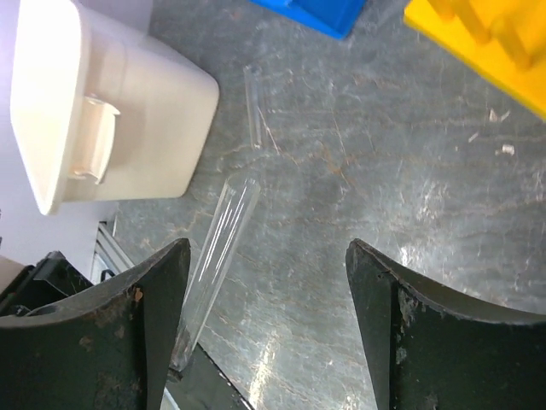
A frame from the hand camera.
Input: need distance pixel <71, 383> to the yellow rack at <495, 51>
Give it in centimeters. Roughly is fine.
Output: 27
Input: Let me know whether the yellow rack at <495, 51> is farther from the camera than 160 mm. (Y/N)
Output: Y
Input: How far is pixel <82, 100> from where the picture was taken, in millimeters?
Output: 317
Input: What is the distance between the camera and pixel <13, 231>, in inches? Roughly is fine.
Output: 25
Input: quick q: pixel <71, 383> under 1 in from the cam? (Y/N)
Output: N
